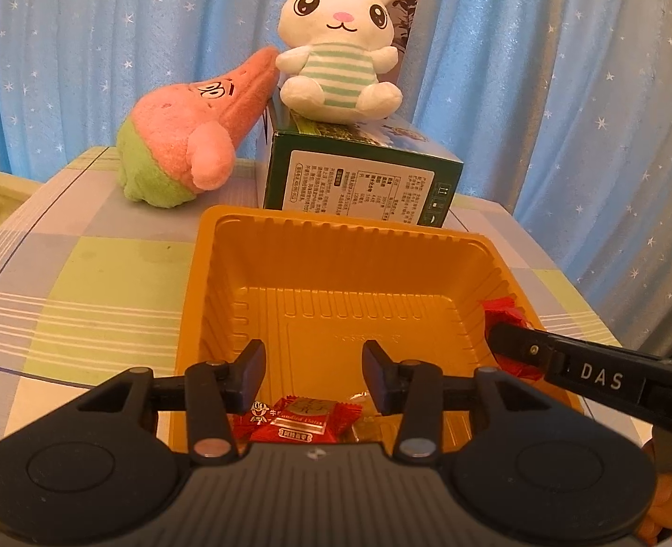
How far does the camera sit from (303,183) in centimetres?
32.9

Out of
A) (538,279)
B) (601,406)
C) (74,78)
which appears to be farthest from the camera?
(74,78)

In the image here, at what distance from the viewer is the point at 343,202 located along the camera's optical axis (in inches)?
13.83

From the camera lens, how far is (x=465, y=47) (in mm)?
564

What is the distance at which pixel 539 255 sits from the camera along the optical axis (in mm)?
529

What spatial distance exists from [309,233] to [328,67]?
6.45 inches

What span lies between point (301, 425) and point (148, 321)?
6.28 inches

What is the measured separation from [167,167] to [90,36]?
0.62 meters

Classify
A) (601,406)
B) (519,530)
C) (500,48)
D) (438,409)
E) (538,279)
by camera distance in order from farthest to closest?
1. (500,48)
2. (538,279)
3. (601,406)
4. (438,409)
5. (519,530)

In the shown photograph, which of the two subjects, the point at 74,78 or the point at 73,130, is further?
the point at 73,130

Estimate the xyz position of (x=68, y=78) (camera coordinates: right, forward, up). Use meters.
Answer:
(-0.678, 0.595, 0.495)

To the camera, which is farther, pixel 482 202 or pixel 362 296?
pixel 482 202

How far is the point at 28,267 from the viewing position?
9.79 inches

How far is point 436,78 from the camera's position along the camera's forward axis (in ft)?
1.98

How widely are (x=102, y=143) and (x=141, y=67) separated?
0.26m

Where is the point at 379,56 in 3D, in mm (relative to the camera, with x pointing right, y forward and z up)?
(48, 307, 219)

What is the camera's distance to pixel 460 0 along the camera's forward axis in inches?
18.95

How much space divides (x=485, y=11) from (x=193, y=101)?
592 mm

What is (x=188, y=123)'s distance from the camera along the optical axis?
0.33 metres

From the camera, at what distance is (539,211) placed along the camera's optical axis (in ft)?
2.47

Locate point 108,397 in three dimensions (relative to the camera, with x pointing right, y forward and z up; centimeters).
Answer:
(-5.9, 7.4, -3.3)

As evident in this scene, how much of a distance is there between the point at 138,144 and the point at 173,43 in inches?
15.02

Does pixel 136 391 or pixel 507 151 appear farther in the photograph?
pixel 507 151
